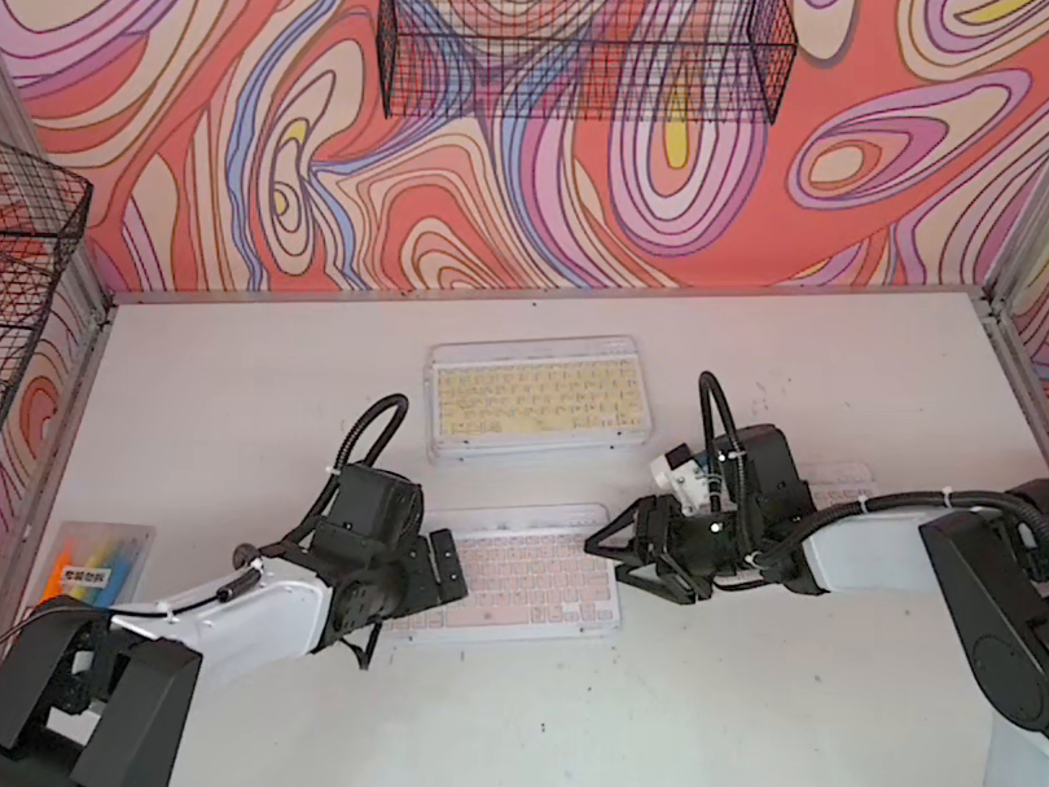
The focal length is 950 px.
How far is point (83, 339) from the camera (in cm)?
124.2
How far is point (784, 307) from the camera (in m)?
1.24
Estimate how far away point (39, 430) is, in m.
1.14
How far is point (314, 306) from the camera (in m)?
1.25
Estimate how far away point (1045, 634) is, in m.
0.52
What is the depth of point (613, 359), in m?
1.14
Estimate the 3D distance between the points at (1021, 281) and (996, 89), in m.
0.29
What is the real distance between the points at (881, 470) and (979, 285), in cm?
37.2
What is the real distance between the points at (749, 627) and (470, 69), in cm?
65.2
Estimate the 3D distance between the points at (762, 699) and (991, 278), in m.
0.69
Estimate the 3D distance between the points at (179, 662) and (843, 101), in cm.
90.7
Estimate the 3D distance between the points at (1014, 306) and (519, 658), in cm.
82.5
